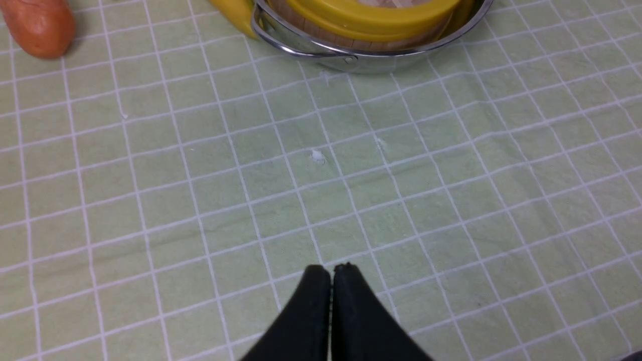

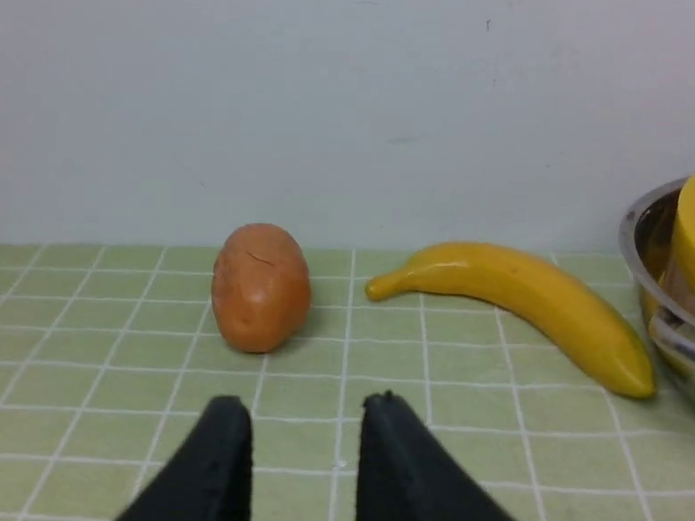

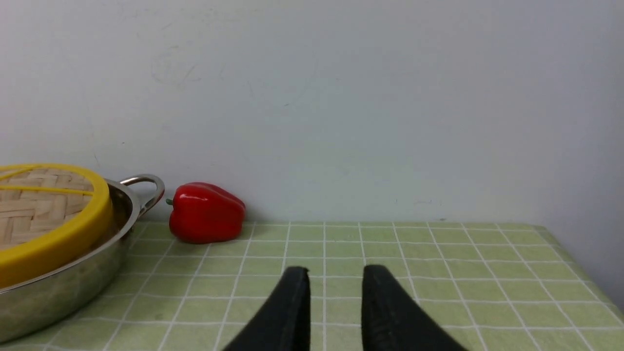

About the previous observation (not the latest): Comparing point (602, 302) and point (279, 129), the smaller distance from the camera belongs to point (602, 302).
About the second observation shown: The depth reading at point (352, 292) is 54.9 centimeters.
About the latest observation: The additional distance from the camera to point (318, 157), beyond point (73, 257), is 15.0 centimeters.
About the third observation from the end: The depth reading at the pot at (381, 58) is 43.2 centimeters.
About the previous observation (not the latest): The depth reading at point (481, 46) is 53.3 centimeters.
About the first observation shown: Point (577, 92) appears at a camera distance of 51.0 centimeters.
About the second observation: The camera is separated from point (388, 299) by 53.9 centimeters.
